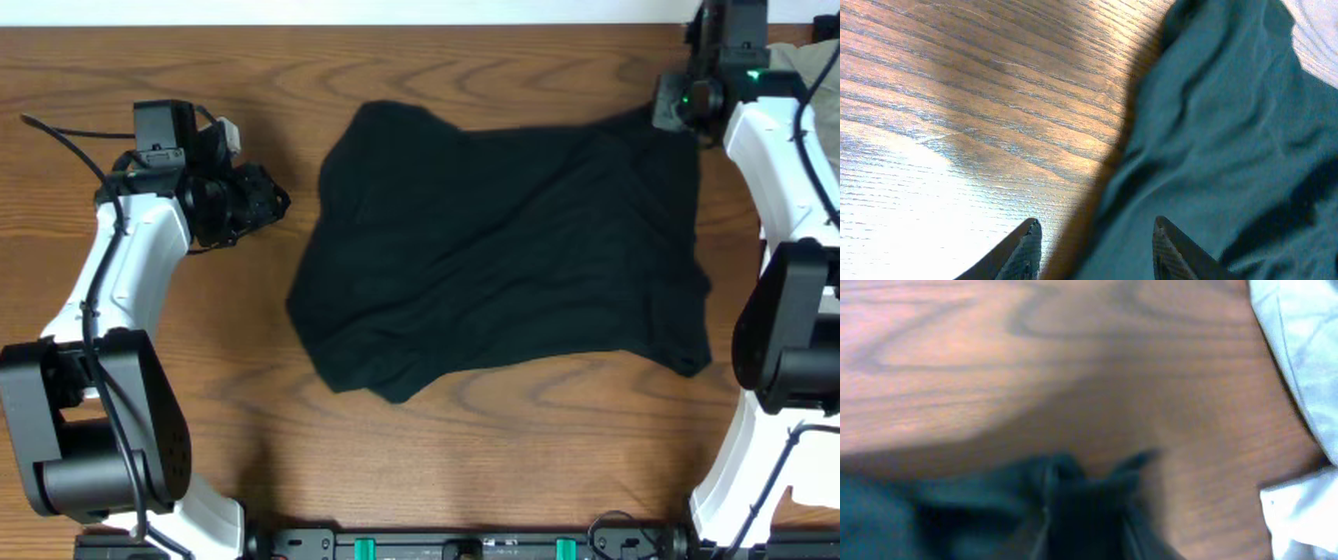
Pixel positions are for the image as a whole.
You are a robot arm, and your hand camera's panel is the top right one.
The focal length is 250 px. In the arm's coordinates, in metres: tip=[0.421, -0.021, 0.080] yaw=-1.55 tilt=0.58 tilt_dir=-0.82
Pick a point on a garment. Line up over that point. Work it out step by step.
Garment: at (1229, 148)
Where the gripper would land: (1033, 178)
Error right in the picture ≈ 0.199 m
Error up in the picture ≈ 0.014 m
Picture right, in the arm's axes = (cos(yaw), sin(yaw)) = (cos(-1.55), sin(-1.55)) = (0.021, -1.000)
Picture up, in the arm's axes = (-sin(yaw), cos(yaw)) = (1.000, 0.021)
Move = error right × picture right + error up × picture up = 0.199 × (0.021, -1.000) + 0.014 × (1.000, 0.021) = (0.018, -0.199) m
New position = tip + move = (0.421, -0.021) + (0.018, -0.199) = (0.439, -0.220) m
Length of the move = √(0.018² + (-0.199)²) = 0.200 m
Lined up before moving (within 0.02 m)? 0.200 ≥ 0.02, so no
